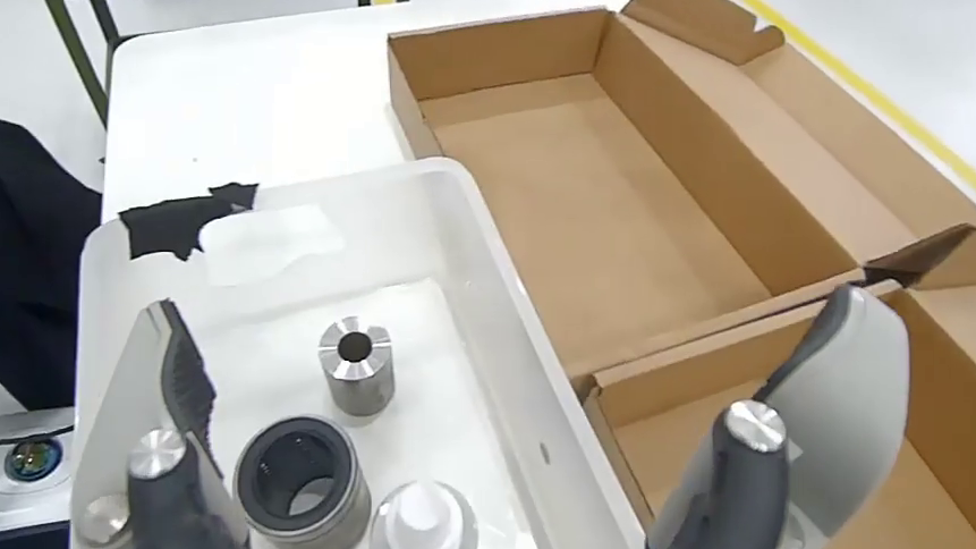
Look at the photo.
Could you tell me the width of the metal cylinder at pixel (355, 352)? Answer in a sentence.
That'd be about 3.5 cm.

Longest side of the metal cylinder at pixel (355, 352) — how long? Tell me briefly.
Probably 5.7 cm.

